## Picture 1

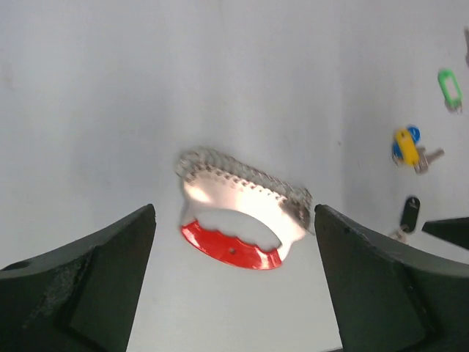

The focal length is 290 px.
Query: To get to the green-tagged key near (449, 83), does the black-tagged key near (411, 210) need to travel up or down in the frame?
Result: up
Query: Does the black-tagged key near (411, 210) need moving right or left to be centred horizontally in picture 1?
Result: left
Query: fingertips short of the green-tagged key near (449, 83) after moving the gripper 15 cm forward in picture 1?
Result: yes
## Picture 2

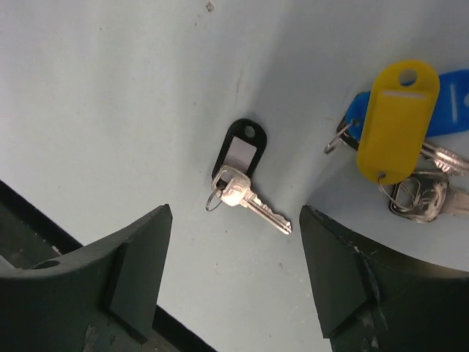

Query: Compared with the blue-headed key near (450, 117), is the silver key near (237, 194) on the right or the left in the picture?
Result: left
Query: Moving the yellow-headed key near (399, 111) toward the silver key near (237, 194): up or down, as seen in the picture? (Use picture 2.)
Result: down
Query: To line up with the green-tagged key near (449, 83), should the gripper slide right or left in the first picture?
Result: right
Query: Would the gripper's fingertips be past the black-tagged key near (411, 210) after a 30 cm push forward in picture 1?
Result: yes
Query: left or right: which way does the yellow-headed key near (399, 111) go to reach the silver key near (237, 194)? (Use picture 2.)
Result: left
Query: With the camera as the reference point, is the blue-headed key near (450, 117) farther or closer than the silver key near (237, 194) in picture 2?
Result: closer
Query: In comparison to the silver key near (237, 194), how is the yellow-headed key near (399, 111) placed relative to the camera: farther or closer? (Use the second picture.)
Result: closer
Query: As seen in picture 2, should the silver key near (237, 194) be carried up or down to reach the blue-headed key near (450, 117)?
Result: up
